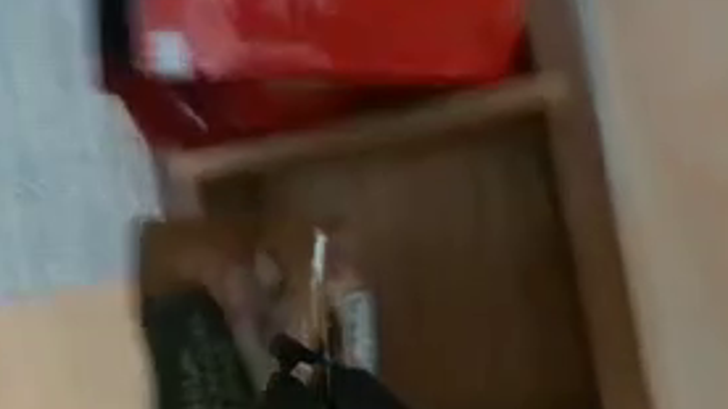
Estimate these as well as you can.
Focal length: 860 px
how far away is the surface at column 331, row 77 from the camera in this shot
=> Approx. 13 cm.
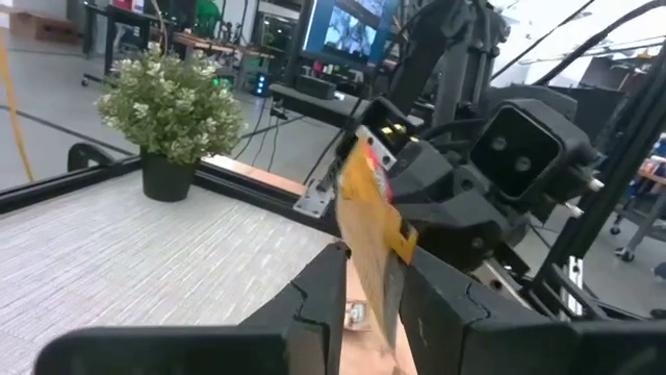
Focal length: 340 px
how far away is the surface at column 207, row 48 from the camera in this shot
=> Approx. 451 cm.
